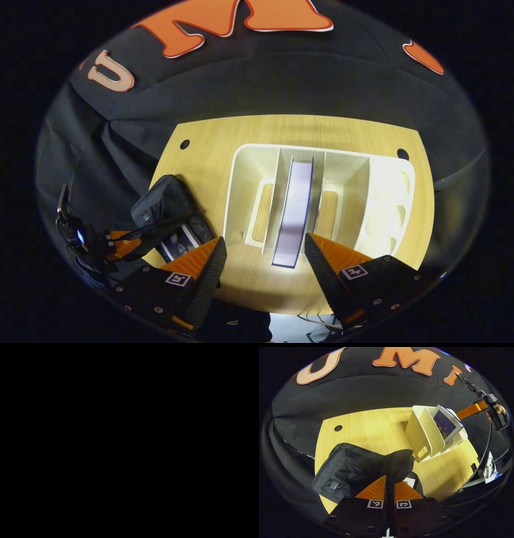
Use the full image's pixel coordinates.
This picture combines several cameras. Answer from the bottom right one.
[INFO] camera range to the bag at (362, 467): 293 millimeters
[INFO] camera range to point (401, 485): 100 millimeters
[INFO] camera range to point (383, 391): 445 millimeters
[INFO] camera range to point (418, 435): 359 millimeters
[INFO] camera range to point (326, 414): 470 millimeters
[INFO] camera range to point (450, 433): 300 millimeters
